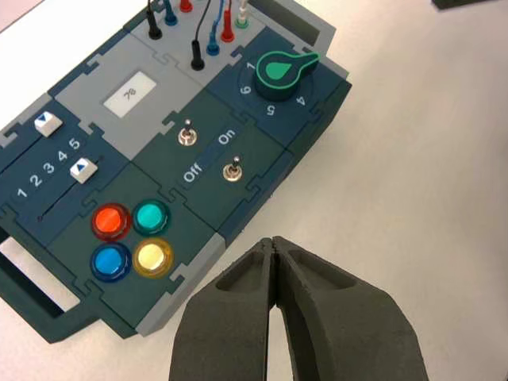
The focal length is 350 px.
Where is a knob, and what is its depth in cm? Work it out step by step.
Position in the image: (282, 67)
Endpoints: (285, 99), (287, 53)
Apparent size = sqrt((287 - 285)**2 + (99 - 53)**2) = 46 px
Real size ~ 4.3 cm
Depth = focal length * real size / apparent size = 350 * 4.3 / 46 = 32.7 cm
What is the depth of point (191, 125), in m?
0.315
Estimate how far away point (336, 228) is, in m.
0.385
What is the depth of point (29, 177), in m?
0.292
